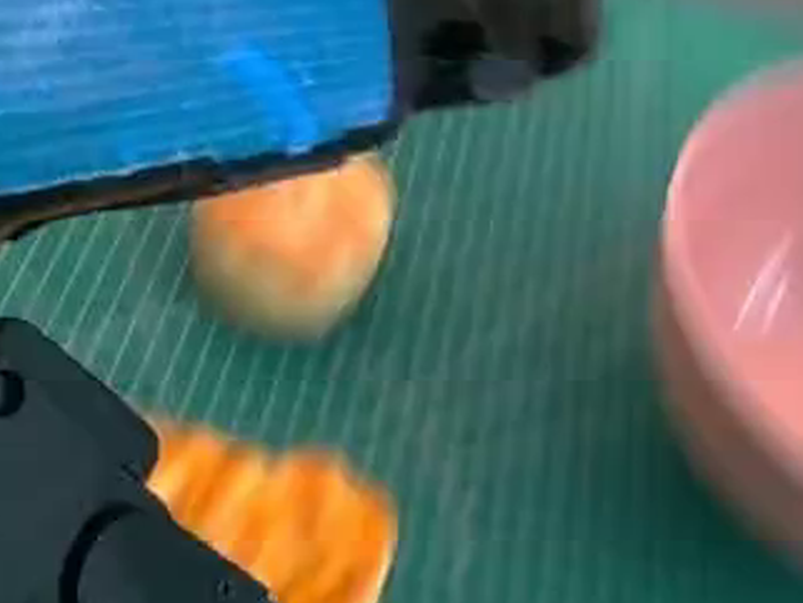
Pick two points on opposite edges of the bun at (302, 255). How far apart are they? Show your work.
Actual size ≈ 7.3 cm
Opposite edges: (197, 285), (389, 231)
Size in the image = √((389 - 197)² + (285 - 231)²) = 199 px
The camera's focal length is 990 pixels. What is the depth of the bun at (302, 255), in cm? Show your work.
Distance from the camera = focal length × actual size / size in the image = 990 × 7.3 / 199 = 36.3 cm
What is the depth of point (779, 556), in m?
0.339
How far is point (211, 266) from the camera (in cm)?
35.1
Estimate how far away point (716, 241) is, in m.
0.351
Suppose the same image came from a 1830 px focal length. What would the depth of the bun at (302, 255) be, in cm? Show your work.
Distance from the camera = focal length × actual size / size in the image = 1830 × 7.3 / 199 = 67.1 cm
